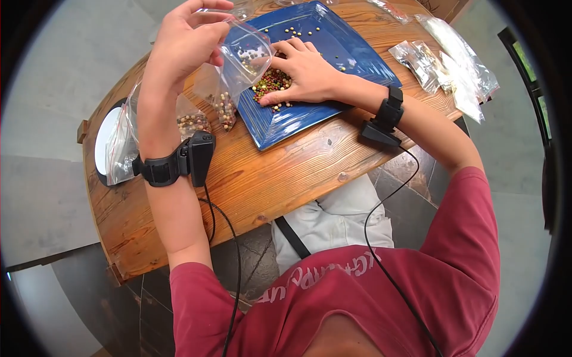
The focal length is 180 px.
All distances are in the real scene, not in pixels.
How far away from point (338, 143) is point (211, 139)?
21.2 cm

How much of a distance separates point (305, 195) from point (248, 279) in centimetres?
102.0

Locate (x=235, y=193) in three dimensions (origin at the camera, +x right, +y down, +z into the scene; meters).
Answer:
(-0.072, 0.011, 0.319)

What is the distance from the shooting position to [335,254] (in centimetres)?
32.8

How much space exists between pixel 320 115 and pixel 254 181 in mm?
159

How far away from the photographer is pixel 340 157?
0.980 ft

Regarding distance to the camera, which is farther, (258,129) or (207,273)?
(258,129)

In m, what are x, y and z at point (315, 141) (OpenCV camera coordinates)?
(0.067, -0.080, 0.302)

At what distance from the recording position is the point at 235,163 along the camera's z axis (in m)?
0.318

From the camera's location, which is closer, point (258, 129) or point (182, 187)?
point (182, 187)

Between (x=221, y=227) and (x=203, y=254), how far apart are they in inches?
2.56

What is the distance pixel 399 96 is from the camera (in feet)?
0.642

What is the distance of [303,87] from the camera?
0.841ft

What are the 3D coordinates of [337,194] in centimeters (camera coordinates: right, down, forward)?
(14.1, 1.4, 40.6)

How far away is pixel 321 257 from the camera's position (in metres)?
0.331

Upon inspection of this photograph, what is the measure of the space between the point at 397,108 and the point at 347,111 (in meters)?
0.106

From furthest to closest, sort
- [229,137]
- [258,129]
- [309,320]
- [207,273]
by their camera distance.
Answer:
[229,137] → [258,129] → [207,273] → [309,320]

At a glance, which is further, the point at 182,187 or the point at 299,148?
the point at 299,148

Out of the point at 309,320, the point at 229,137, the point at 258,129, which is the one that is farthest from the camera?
the point at 229,137

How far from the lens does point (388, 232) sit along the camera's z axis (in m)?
0.398

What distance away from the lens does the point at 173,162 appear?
180 millimetres

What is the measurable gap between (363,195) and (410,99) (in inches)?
9.90

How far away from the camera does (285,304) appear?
211 mm
